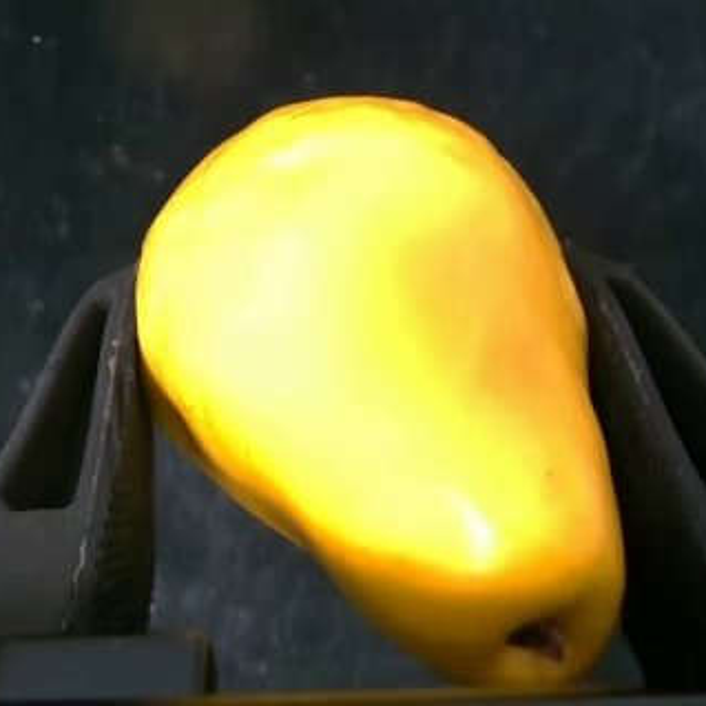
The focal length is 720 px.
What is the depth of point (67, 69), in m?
0.156
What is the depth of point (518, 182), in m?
0.103
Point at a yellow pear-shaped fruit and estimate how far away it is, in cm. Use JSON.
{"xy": [361, 319], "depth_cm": 8.2}
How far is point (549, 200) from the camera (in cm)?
17.9
